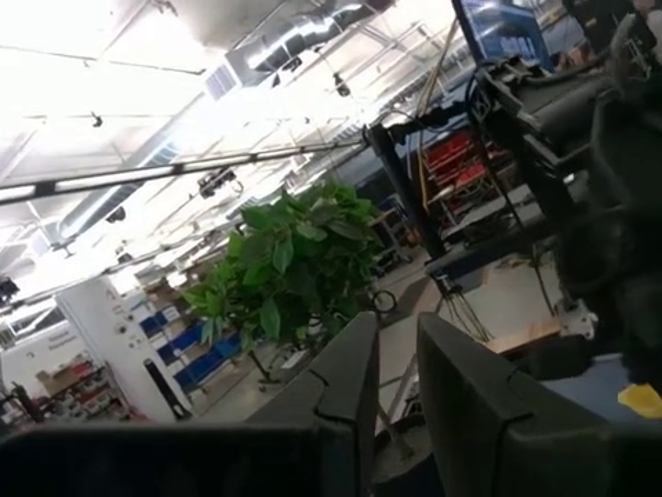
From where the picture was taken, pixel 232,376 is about 639.3cm away.
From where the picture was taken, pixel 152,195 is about 519.9cm away.
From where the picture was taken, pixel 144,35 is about 362.4cm away.
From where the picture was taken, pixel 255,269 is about 45.3cm away.
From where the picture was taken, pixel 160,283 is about 545.3cm away.
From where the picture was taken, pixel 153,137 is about 466.9cm away.
